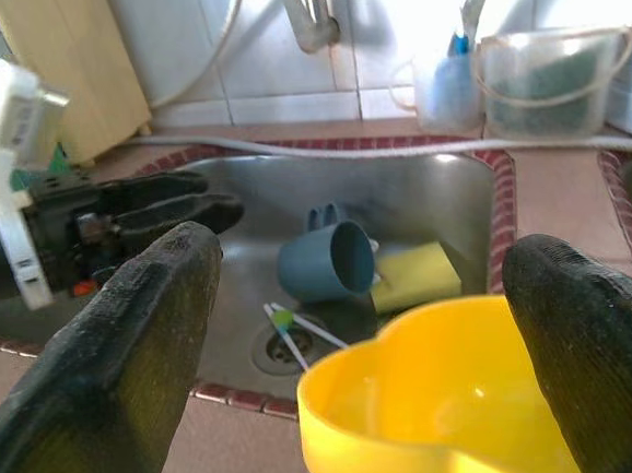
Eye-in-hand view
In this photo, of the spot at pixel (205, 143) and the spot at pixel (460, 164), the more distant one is the spot at pixel (205, 143).
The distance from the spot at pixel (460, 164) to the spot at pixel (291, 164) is 193mm.
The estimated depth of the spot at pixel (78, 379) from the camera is 54mm.
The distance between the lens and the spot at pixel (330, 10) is 494mm.
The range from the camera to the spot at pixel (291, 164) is 519mm.
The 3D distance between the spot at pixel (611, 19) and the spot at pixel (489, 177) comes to 199mm.
